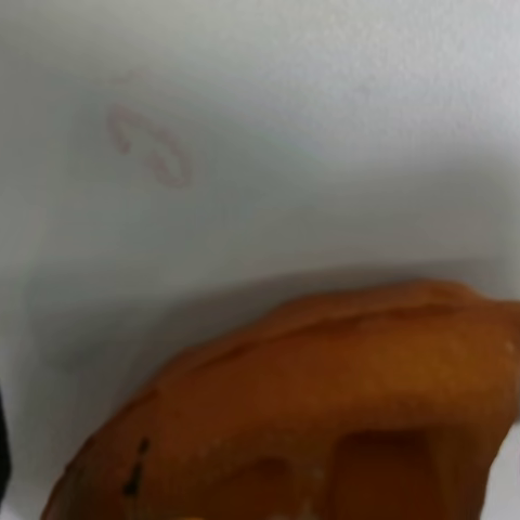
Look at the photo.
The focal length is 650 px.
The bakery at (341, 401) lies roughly 3 cm from the fingertips.
